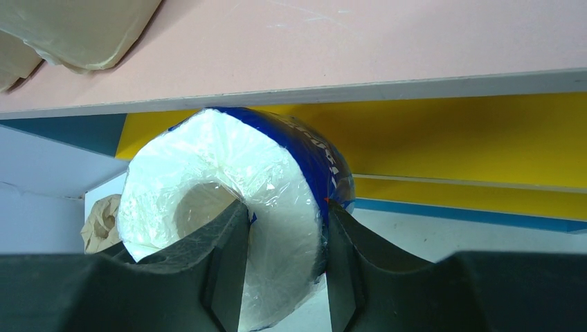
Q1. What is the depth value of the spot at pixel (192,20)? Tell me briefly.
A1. About 140 mm from the camera.

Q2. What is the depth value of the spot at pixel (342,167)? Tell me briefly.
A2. About 162 mm from the camera.

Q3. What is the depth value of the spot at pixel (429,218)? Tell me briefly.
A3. About 442 mm from the camera.

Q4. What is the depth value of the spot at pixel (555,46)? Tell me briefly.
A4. About 73 mm from the camera.

